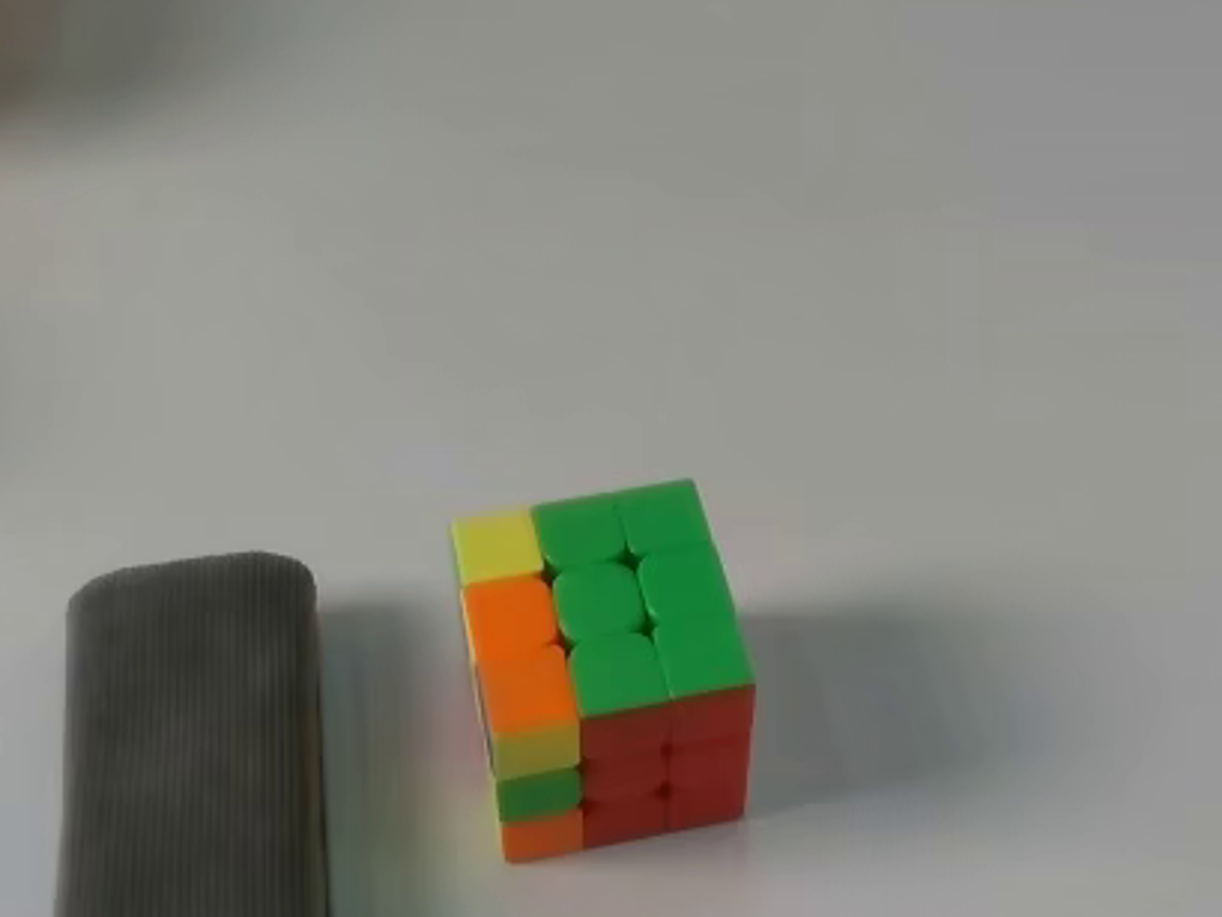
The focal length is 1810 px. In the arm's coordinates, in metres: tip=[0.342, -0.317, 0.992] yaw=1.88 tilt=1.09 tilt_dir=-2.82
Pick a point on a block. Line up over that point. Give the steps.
Block: pixel (198, 807)
Going straight down, the gripper lands: below the image
Gap right in the image ≈ -0.081 m
Gap up in the image ≈ 0.115 m
Image right, in the arm's axes = (cos(yaw), sin(yaw)) = (cos(1.88), sin(1.88)) = (-0.304, 0.953)
Image up, in the arm's axes = (-sin(yaw), cos(yaw)) = (-0.953, -0.304)
Move = gap right × image right + gap up × image up = -0.081 × (-0.304, 0.953) + 0.115 × (-0.953, -0.304) = (-0.085, -0.112) m
Goal = tip + move = (0.342, -0.317) + (-0.085, -0.112) = (0.257, -0.429) m
Length of the move = √((-0.085)² + (-0.112)²) = 0.141 m
Lined up already (within 0.02 m)? 0.141 ≥ 0.02, so no
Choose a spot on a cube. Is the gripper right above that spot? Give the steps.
Cube: pixel (605, 667)
Going straight down, the gripper lands: below the image
Gap right in the image ≈ -0.001 m
Gap up in the image ≈ 0.120 m
Image right, in the arm's axes = (cos(yaw), sin(yaw)) = (cos(1.88), sin(1.88)) = (-0.304, 0.953)
Image up, in the arm's axes = (-sin(yaw), cos(yaw)) = (-0.953, -0.304)
Move = gap right × image right + gap up × image up = -0.001 × (-0.304, 0.953) + 0.120 × (-0.953, -0.304) = (-0.114, -0.037) m
Goal = tip + move = (0.342, -0.317) + (-0.114, -0.037) = (0.228, -0.354) m
Length of the move = √((-0.114)² + (-0.037)²) = 0.120 m
Lined up (within 0.02 m)? 0.120 ≥ 0.02, so no
